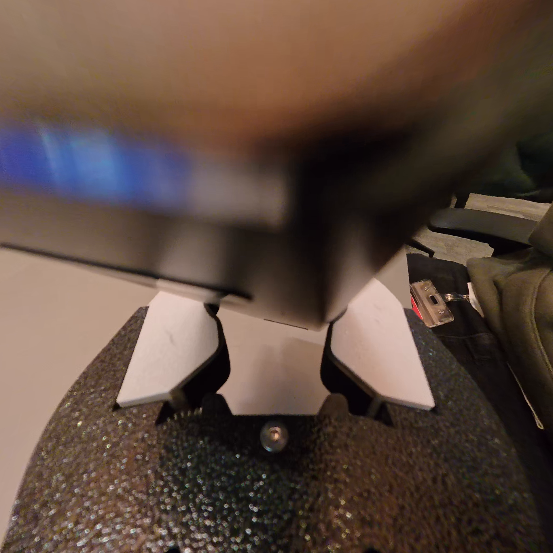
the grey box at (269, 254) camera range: 0.04 meters
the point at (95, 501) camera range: 0.04 meters
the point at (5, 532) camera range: 0.13 meters
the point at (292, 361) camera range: 0.21 meters
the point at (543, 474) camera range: 0.19 meters
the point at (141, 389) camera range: 0.06 meters
